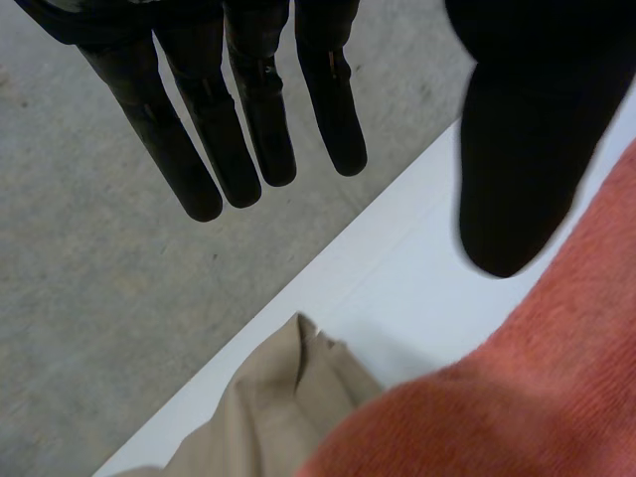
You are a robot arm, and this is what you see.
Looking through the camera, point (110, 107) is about 45 centimetres away.
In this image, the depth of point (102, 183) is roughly 47 centimetres.
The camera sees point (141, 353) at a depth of 52 centimetres.
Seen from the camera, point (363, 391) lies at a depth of 28 centimetres.
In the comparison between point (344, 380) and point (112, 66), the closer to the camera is point (112, 66).
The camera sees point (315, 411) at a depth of 26 centimetres.
